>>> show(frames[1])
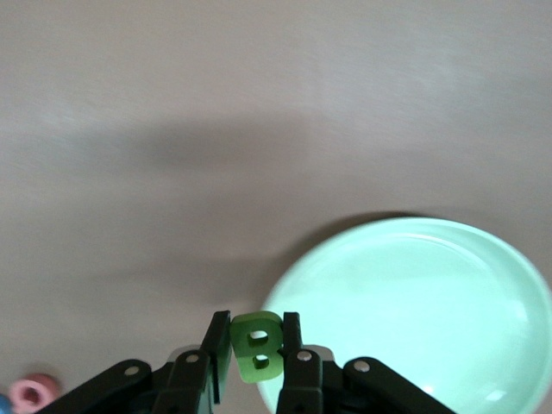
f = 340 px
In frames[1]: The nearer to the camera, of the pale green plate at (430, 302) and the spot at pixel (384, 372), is the spot at pixel (384, 372).
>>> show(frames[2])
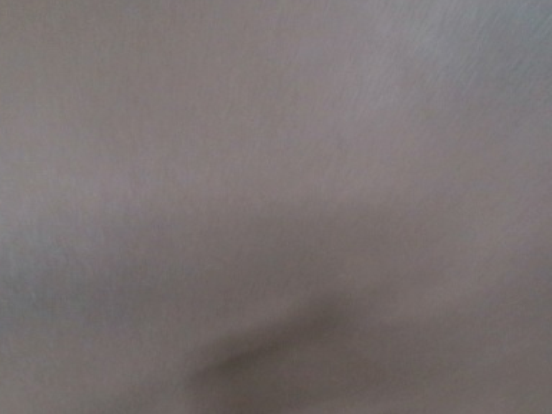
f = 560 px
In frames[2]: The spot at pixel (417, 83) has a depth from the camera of 16.2 cm.
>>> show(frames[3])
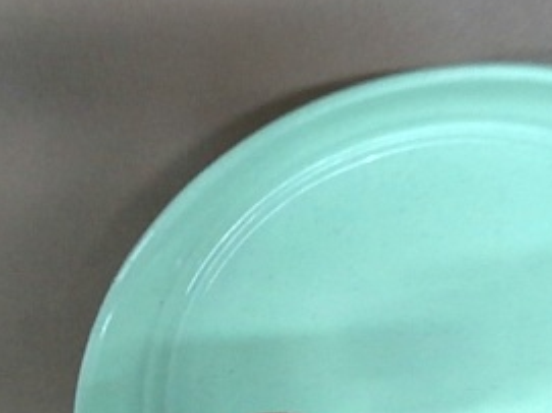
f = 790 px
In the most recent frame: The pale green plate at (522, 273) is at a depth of 20.6 cm.
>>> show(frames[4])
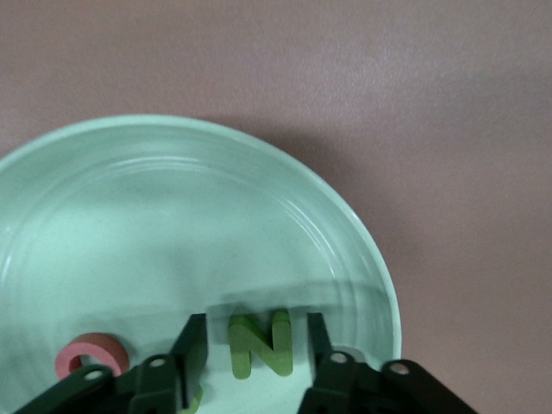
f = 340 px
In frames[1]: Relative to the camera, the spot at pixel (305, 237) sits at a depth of 23.0 cm.
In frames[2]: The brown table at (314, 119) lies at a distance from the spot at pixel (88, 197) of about 7.4 cm.
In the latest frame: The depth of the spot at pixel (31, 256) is 15.1 cm.
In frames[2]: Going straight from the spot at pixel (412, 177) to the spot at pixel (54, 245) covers 11.4 cm.
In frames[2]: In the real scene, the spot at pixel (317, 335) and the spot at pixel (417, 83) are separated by 8.2 cm, point to point.
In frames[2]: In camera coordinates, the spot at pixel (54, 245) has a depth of 17.9 cm.
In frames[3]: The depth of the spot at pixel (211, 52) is 19.8 cm.
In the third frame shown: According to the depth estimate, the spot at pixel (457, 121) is 19.1 cm from the camera.
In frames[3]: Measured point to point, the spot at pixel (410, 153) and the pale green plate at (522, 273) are 4.5 cm apart.
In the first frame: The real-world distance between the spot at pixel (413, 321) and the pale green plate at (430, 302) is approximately 1.9 cm.
